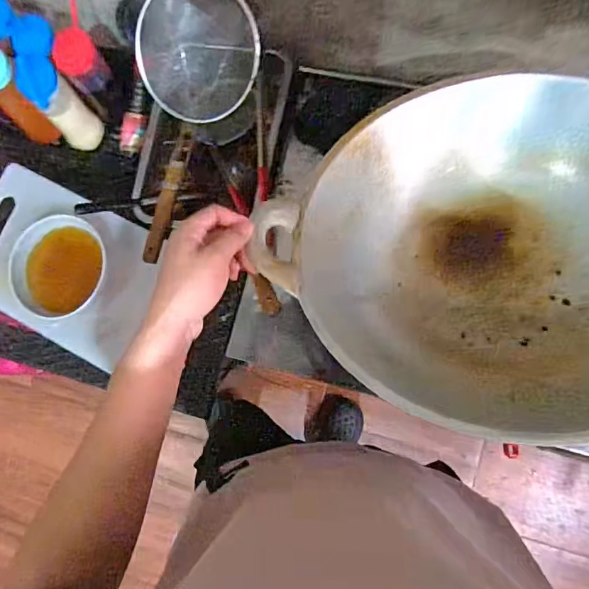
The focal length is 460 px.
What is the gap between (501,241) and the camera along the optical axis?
54.9 centimetres

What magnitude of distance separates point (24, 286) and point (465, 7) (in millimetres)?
747

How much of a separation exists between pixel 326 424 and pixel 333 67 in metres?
1.001

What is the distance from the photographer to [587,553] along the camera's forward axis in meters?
1.320

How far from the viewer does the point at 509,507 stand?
1334 mm

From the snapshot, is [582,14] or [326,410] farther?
[326,410]

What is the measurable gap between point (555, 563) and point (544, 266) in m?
1.207

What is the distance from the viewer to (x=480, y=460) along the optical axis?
1.350 meters

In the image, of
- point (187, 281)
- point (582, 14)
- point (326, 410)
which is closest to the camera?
point (187, 281)

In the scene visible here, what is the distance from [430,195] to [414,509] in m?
0.345

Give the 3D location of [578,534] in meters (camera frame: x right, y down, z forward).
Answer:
(0.787, 0.679, 1.341)

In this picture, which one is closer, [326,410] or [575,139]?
[575,139]

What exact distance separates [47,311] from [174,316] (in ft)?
1.592

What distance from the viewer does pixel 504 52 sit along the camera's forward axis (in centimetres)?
68.2

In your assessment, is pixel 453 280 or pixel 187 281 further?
pixel 453 280

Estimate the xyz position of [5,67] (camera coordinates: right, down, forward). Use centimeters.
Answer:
(-43.0, -33.3, 66.6)

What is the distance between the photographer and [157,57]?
2.483ft

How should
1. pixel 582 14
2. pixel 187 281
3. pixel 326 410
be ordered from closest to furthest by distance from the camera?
pixel 187 281
pixel 582 14
pixel 326 410

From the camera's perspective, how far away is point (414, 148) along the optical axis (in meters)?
0.540

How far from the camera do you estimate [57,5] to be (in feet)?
2.736

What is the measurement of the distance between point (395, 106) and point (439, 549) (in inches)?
16.91

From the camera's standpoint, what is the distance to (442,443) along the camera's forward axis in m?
1.363

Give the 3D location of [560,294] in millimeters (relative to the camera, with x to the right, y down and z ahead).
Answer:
(269, 5, 516)
